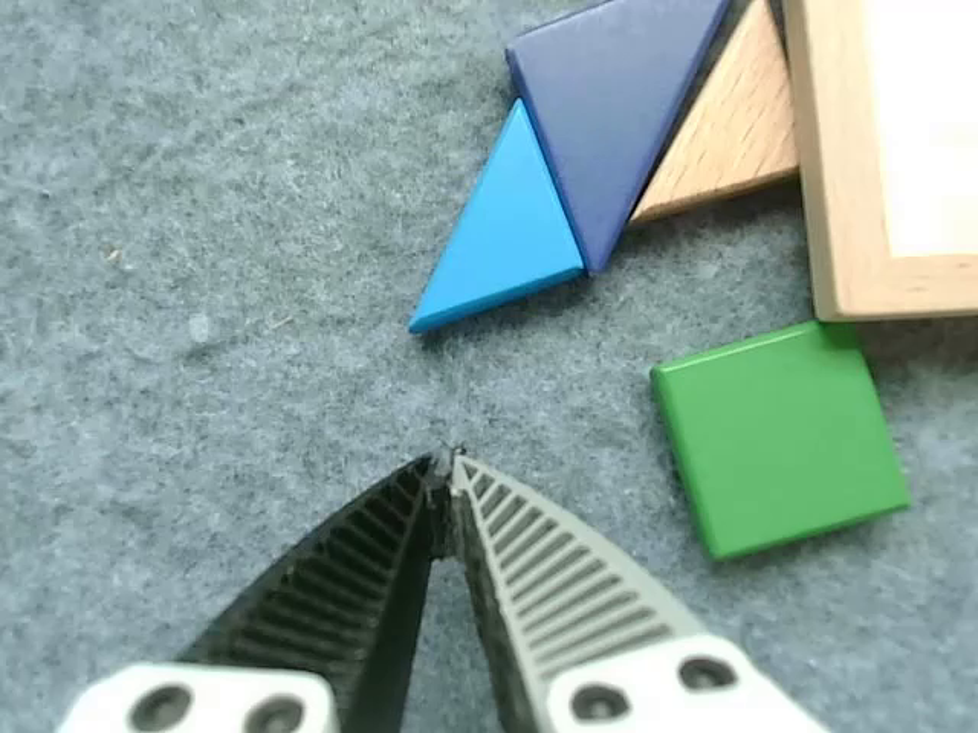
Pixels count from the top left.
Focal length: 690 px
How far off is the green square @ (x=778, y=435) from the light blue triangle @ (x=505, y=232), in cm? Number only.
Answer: 5.9
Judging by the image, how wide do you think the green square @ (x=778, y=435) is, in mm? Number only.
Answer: 35
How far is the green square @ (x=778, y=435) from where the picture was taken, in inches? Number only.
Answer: 4.6
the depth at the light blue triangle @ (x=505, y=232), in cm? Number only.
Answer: 12.6
